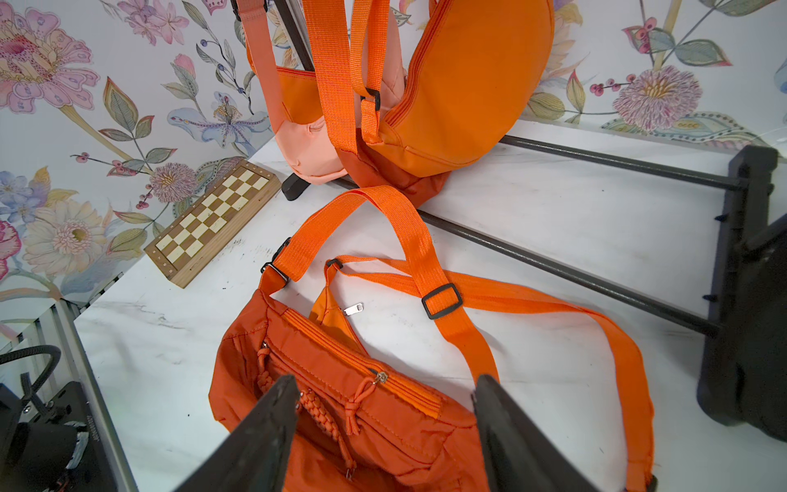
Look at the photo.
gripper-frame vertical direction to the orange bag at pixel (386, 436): down
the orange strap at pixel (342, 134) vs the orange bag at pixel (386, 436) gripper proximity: the orange bag
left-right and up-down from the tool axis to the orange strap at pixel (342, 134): 4.7 cm to the left; 4.7 cm up
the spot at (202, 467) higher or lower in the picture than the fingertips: lower
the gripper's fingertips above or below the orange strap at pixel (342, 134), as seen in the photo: below
